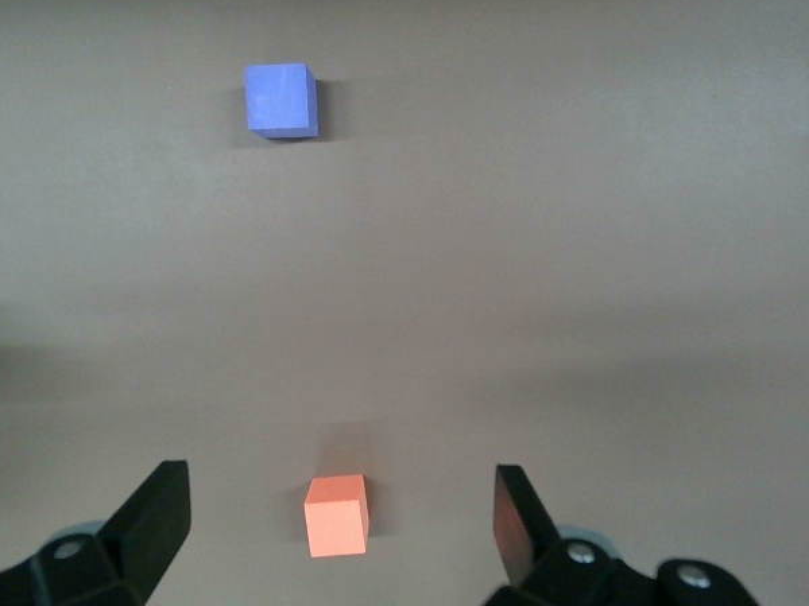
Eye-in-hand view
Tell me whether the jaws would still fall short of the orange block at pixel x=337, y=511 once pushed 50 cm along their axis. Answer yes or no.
no
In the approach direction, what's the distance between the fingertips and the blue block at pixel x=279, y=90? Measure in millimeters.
364 mm
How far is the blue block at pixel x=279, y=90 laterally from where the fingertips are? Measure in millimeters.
83 mm left
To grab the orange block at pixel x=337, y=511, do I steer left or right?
left
